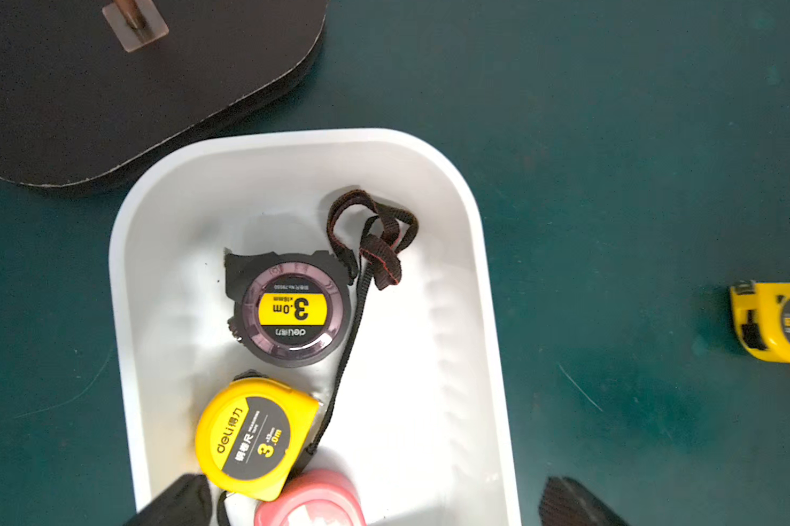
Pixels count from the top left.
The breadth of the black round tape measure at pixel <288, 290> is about 6 cm.
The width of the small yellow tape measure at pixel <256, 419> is 5 cm.
